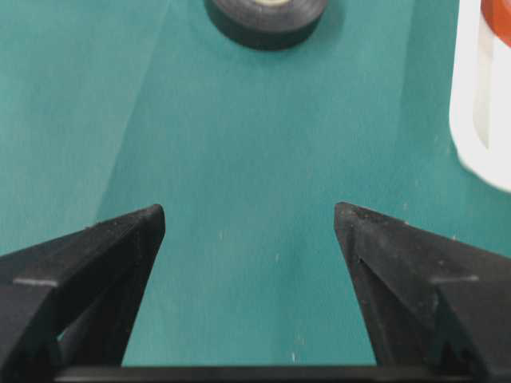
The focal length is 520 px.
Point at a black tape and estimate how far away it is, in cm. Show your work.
Location: (265, 14)
Opposite edges: (215, 25), (316, 25)
Size in pixels = 316 - 215 = 101 px
Physical size ~ 5.6 cm
Depth = focal length * physical size / size in pixels = 520 * 5.6 / 101 = 28.8 cm
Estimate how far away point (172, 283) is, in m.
0.244
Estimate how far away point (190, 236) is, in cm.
25.2
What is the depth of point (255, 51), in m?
0.288
